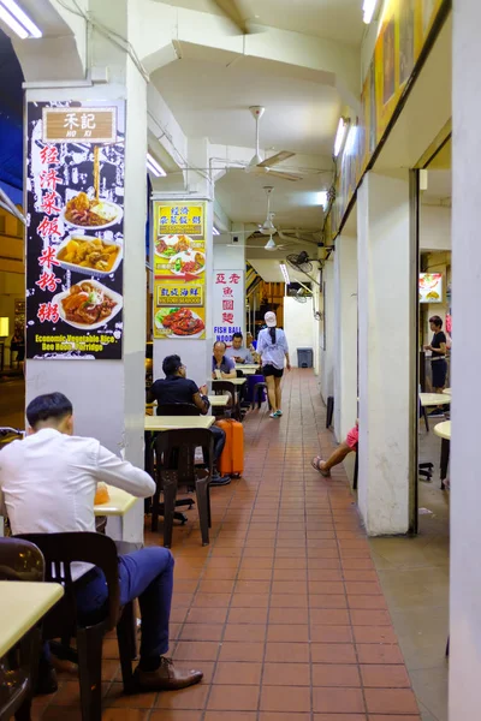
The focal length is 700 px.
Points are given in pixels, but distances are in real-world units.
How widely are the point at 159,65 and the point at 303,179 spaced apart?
6.63 meters

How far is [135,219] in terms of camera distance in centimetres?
470

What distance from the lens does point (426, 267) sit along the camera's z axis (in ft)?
40.7

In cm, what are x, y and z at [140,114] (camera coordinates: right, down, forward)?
(-69, -168, 479)

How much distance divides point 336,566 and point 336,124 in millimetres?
5877

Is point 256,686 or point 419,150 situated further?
point 419,150

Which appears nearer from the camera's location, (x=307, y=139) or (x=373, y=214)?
(x=373, y=214)

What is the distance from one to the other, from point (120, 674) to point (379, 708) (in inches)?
46.7

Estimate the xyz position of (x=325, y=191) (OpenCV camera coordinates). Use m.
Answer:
(1.52, -3.03, 12.56)

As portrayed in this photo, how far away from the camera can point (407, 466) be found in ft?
17.5

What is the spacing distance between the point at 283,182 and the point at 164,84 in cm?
490

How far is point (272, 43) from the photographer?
226 inches

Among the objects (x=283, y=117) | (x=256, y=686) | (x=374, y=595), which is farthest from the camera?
(x=283, y=117)

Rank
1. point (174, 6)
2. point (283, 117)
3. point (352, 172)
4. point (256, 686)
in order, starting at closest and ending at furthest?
point (256, 686), point (174, 6), point (352, 172), point (283, 117)

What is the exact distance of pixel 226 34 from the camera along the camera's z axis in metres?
5.54

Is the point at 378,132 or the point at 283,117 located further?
the point at 283,117

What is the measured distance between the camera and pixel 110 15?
4.39 meters

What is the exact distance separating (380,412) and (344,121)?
3394 millimetres

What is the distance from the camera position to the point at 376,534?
17.6 feet

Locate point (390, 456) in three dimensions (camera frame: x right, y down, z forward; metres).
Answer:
(1.14, 0.73, 5.34)

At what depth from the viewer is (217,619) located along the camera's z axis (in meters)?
3.86

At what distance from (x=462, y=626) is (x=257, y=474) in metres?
5.41

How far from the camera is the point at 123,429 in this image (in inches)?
177
